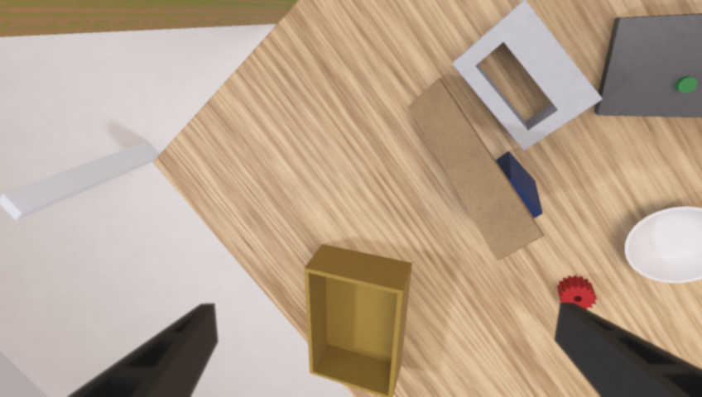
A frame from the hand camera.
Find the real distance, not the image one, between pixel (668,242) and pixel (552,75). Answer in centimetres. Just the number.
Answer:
23.5
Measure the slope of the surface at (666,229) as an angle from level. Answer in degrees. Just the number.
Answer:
0
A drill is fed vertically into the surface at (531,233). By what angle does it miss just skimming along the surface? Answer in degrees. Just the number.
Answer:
53
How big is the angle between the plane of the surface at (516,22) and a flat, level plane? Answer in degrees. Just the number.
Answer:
0
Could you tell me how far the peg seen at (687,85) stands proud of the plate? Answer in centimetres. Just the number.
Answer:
0.7
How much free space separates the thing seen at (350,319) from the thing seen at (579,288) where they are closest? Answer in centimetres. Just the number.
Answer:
18.6
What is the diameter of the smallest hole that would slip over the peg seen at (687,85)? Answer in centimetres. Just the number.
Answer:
1.3
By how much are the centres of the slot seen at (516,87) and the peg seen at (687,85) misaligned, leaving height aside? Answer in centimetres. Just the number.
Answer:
14.1
